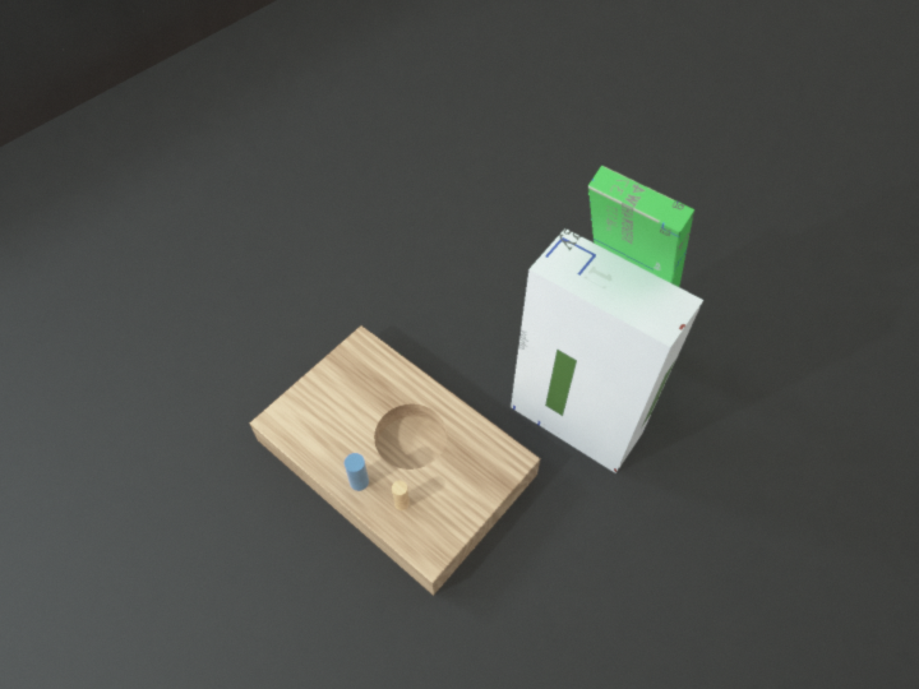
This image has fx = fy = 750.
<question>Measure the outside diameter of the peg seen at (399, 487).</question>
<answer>about 0.9 cm</answer>
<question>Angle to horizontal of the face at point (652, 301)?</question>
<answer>about 0 degrees</answer>
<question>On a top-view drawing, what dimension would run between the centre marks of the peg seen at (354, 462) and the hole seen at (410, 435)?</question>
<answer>about 4.3 cm</answer>
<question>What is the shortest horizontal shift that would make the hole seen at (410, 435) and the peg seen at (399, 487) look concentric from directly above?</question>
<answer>about 4.5 cm</answer>
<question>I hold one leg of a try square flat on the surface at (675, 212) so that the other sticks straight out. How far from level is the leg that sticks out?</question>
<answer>about 69 degrees</answer>
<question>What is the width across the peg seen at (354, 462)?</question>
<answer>about 1.2 cm</answer>
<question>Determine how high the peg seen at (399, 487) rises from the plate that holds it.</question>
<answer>about 2.3 cm</answer>
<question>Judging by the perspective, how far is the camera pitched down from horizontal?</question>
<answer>about 56 degrees</answer>
